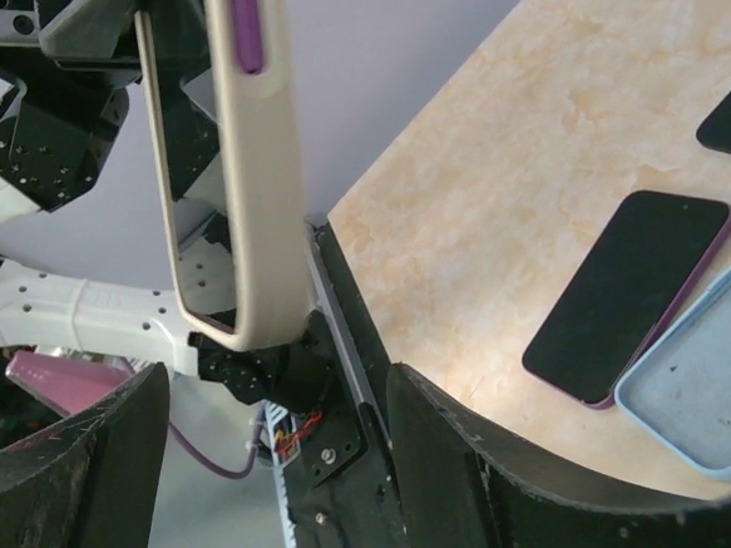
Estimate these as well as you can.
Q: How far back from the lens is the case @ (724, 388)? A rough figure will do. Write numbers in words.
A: eleven inches
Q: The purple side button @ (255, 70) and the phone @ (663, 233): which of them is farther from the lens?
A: the phone
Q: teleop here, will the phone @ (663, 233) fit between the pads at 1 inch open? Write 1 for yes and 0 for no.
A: 0
